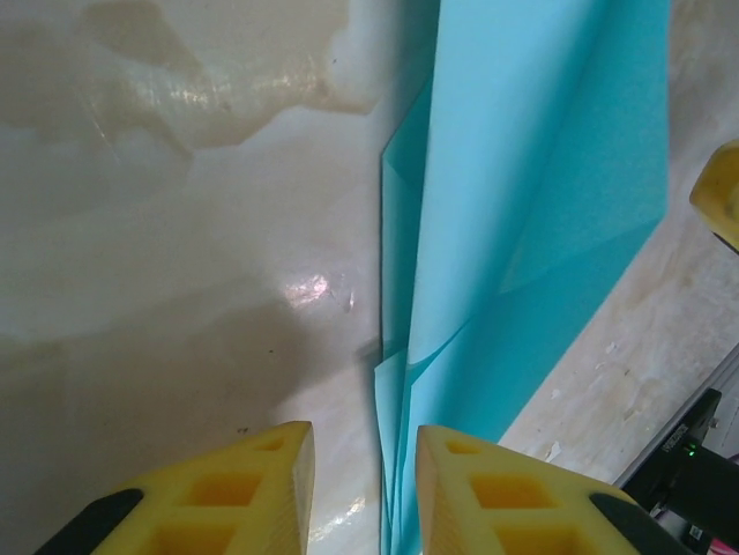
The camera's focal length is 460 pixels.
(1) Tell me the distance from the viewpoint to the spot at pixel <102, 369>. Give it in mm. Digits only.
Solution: 71
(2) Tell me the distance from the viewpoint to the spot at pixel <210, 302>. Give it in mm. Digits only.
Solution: 79
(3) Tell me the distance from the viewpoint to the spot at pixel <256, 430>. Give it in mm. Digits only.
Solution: 95
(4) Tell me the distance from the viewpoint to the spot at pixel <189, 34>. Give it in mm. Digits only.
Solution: 63
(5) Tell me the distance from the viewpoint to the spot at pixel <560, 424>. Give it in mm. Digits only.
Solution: 208
